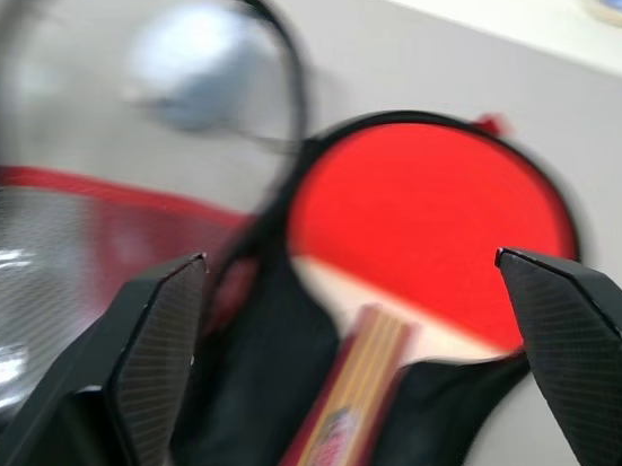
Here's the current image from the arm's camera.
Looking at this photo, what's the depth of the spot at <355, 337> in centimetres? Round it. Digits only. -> 23
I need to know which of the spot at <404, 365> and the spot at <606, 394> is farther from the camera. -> spot at <404, 365>
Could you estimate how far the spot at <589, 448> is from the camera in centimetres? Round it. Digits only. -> 7
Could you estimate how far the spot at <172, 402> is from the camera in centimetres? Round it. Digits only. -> 8
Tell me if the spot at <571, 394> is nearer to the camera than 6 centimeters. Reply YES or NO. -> NO
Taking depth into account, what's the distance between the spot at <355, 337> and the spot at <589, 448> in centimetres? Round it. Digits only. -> 16
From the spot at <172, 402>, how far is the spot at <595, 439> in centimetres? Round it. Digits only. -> 7
